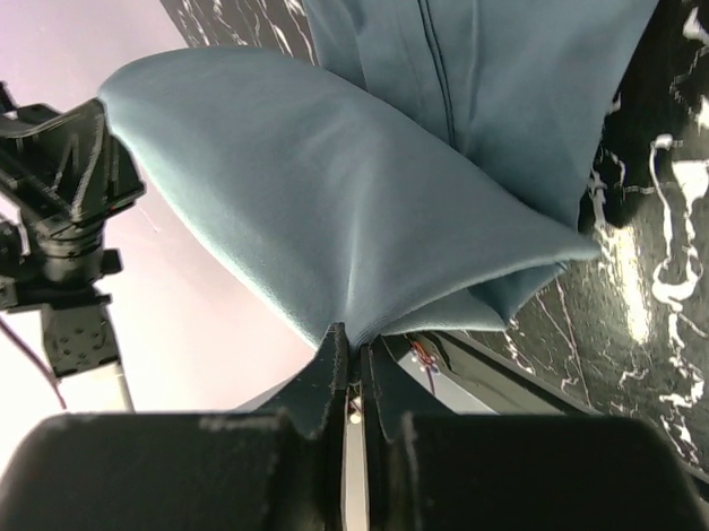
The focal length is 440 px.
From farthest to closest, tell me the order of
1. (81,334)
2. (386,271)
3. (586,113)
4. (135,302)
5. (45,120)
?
(135,302), (81,334), (45,120), (586,113), (386,271)

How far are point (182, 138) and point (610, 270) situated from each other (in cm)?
25.7

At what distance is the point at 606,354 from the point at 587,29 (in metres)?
0.23

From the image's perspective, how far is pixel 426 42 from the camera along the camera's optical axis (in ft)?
0.80

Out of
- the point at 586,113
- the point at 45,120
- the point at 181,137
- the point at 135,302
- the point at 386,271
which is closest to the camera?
the point at 386,271

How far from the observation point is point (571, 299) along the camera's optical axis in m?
0.31

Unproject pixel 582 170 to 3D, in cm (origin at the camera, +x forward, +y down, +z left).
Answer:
(21.0, -4.6, -11.0)

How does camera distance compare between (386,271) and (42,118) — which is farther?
(42,118)

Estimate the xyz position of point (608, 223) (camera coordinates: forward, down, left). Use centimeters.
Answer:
(23.6, -2.3, -13.8)

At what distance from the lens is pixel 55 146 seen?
11.77 inches

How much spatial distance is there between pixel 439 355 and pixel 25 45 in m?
0.73

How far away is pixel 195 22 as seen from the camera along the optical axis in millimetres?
574

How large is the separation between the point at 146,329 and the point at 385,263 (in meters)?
0.77

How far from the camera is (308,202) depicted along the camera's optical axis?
0.20m

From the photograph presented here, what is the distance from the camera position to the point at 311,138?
0.23 m

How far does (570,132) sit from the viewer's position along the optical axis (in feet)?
0.68

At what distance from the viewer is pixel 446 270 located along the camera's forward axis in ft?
0.54

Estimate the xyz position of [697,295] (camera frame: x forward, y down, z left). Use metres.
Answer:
(0.220, 0.015, -0.174)

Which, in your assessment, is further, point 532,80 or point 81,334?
point 81,334

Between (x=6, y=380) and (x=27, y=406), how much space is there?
0.186 feet

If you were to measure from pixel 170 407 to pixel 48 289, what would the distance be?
0.58 m

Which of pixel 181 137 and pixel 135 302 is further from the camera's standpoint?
pixel 135 302

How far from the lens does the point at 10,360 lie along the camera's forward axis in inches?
27.26
